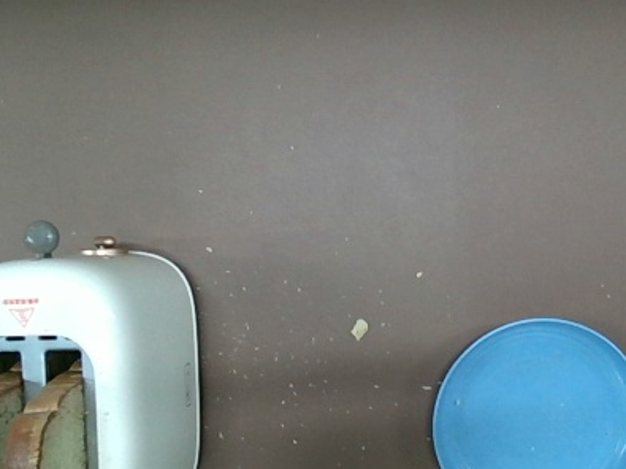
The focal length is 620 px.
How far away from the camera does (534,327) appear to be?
1.767ft

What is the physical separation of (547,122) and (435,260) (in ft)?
0.54

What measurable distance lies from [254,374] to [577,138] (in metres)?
0.37

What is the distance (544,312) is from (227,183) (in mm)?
318

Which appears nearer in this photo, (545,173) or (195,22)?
(545,173)

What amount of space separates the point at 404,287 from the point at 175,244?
0.22 meters

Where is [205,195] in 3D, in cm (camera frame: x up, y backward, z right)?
(3.5, -58.6, -9.8)

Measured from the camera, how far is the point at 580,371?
537 mm

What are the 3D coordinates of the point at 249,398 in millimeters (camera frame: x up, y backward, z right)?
(-155, -579, -59)

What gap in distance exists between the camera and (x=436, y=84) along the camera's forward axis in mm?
565

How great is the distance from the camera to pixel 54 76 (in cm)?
60.3

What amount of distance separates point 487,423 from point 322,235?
0.767ft

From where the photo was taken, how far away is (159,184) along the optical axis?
0.59 metres

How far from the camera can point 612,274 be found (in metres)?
0.54

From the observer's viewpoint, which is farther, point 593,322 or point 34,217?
point 34,217

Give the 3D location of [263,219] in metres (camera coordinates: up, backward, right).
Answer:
(0.013, -0.580, -0.044)

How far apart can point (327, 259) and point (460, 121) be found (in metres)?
0.18

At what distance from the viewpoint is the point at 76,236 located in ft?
1.97

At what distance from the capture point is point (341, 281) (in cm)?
57.2

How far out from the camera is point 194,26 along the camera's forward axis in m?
0.59
